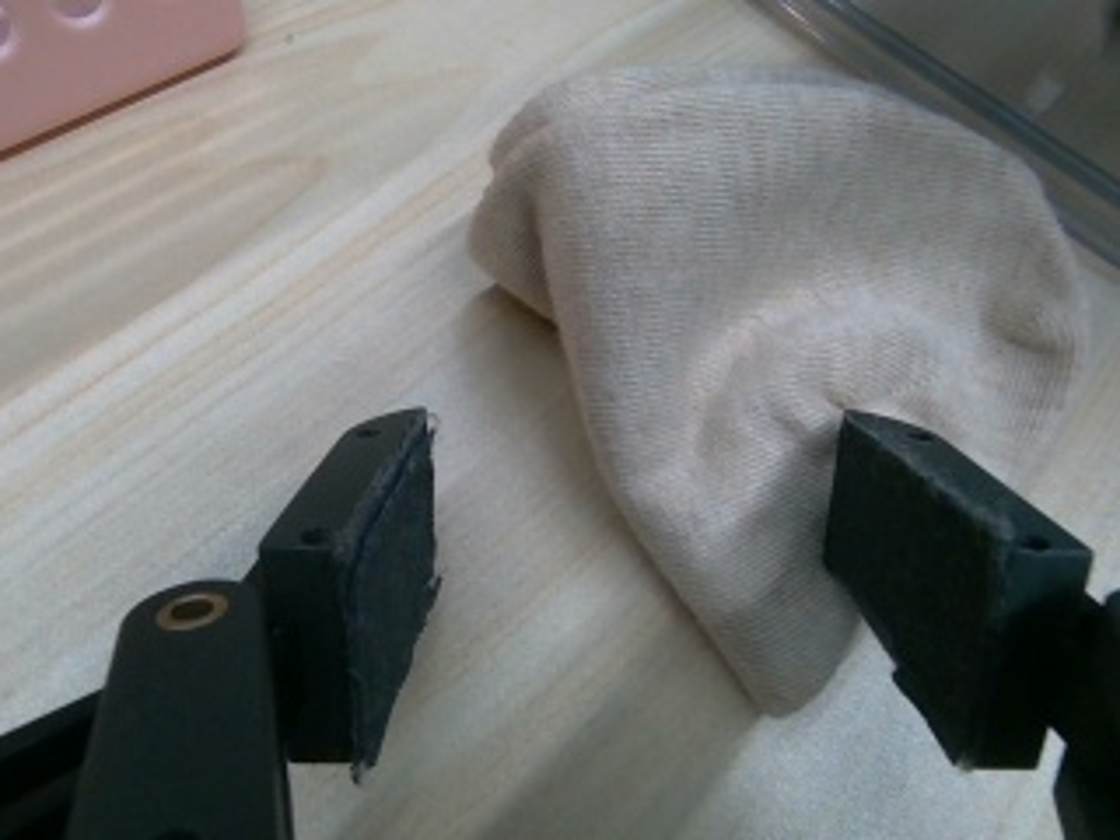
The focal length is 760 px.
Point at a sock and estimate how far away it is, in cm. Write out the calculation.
Pixel: (771, 299)
Opposite edges: (596, 454), (1011, 155)
Span in the image = sqrt((1011 - 596)**2 + (454 - 155)**2) = 511 px
True span ~ 6.8 cm
Distance from the camera = focal length * true span / span in the image = 760 * 6.8 / 511 = 10.1 cm
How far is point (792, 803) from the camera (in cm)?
10.2
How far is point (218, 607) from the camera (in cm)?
6.3
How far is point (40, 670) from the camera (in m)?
0.095
